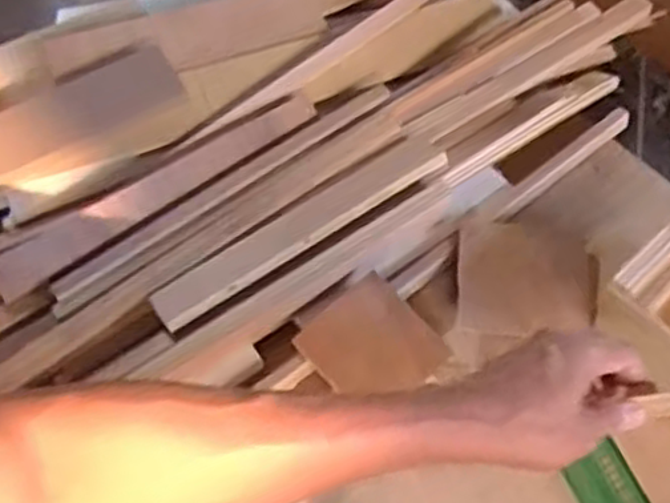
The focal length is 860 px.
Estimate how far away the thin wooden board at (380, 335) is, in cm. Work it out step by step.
Opposite edges: (325, 302), (413, 390)
True size ≈ 9.1 cm
Size in the image = √((413 − 325)² + (390 − 302)²) = 124 px
Depth = focal length × true size / size in the image = 860 × 9.1 / 124 = 63.1 cm
